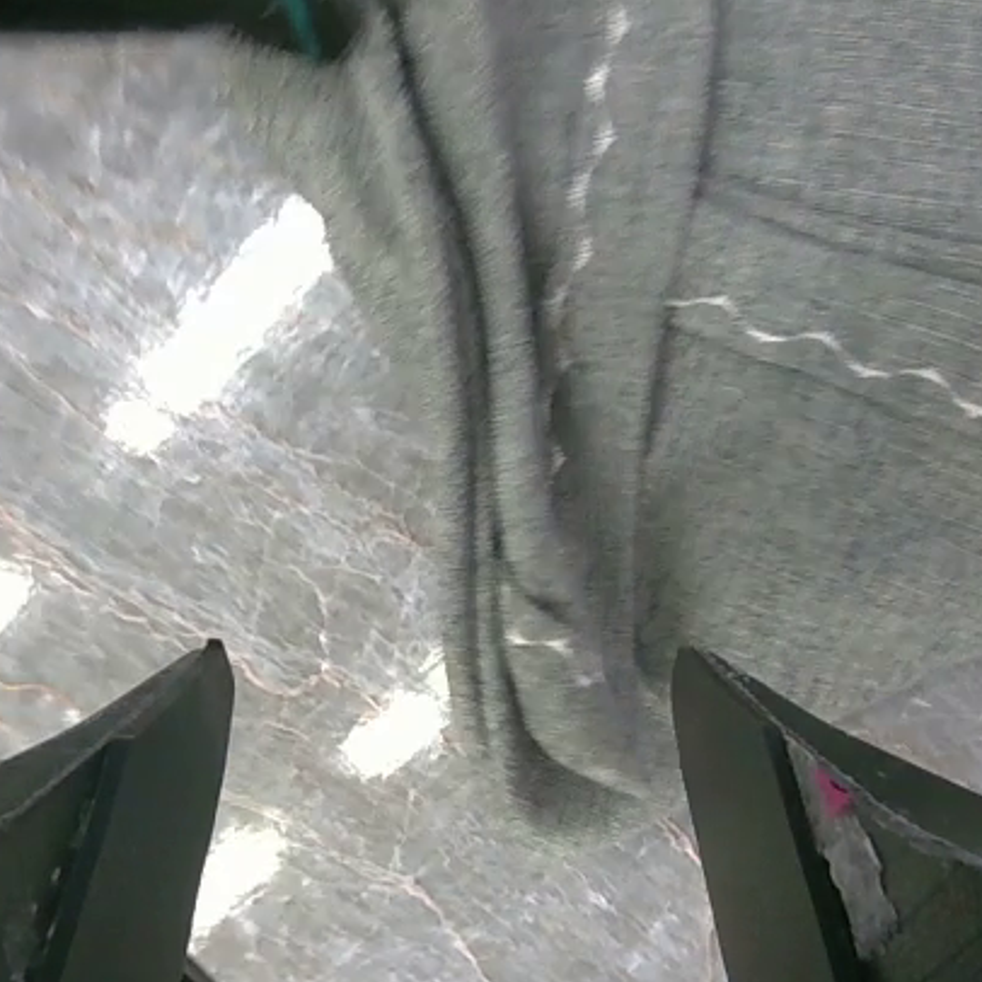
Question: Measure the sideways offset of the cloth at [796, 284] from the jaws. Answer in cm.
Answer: Right by 7.6 centimeters

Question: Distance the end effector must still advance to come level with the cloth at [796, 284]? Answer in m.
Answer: 0.095 meters

